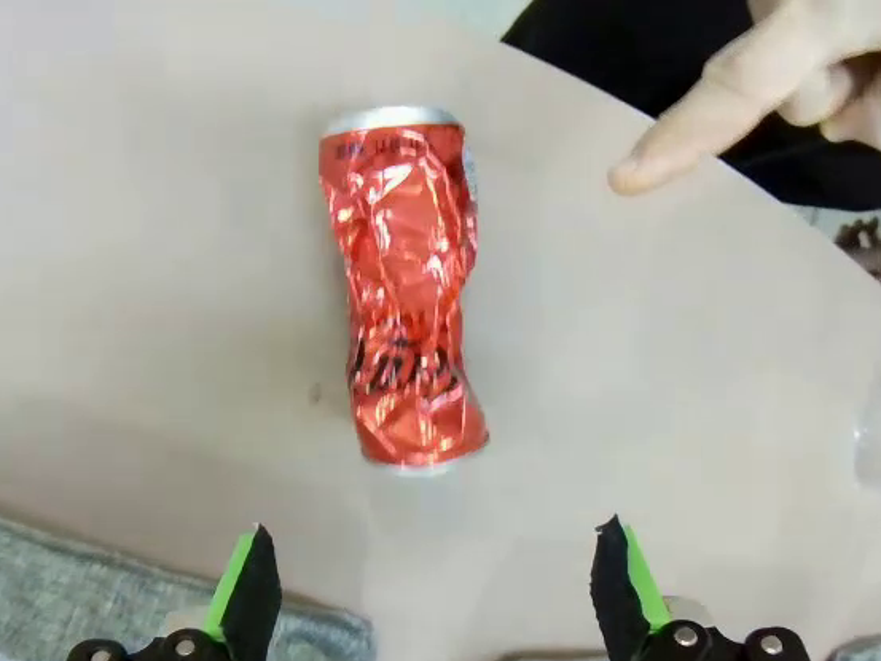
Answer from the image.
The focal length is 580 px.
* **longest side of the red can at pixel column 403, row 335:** 4.9in
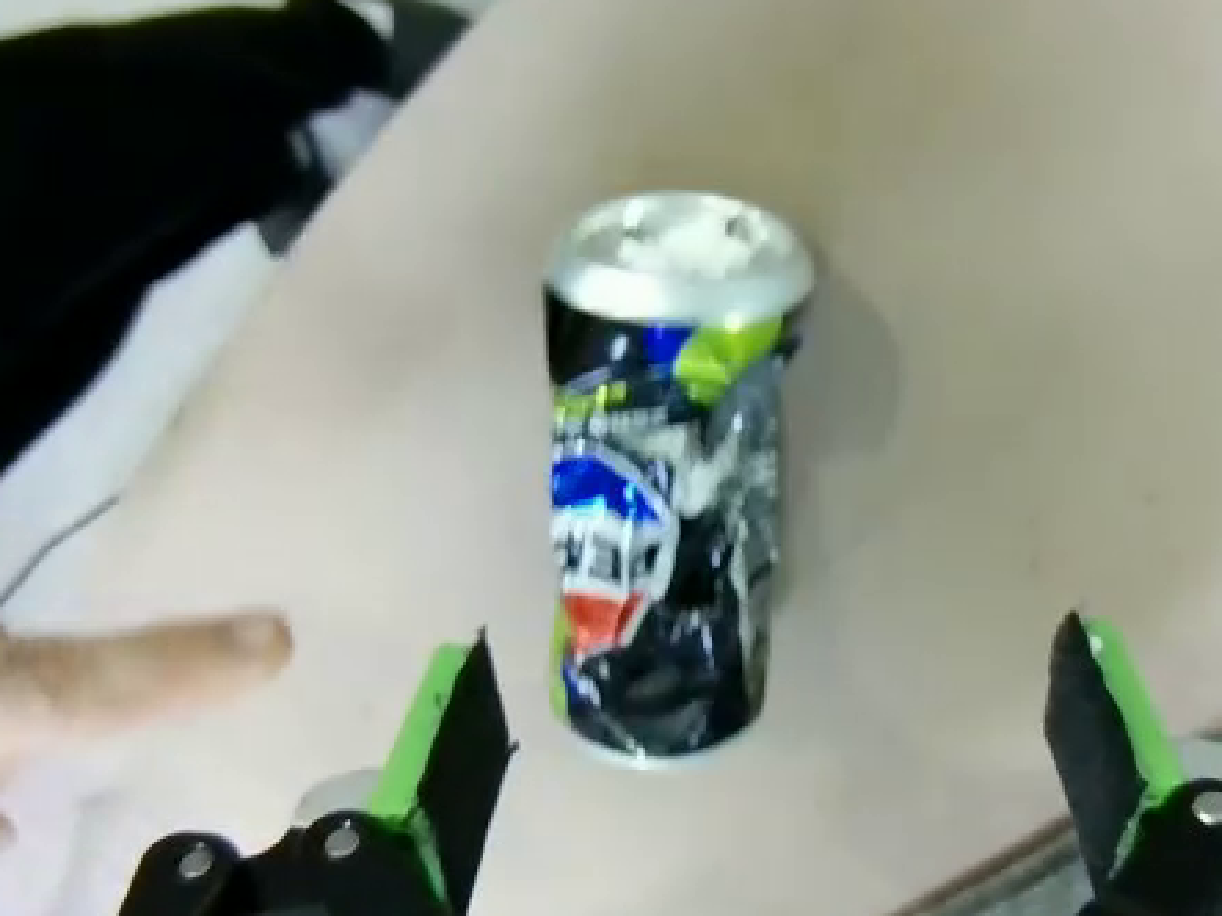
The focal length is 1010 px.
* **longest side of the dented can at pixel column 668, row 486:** 4.7in
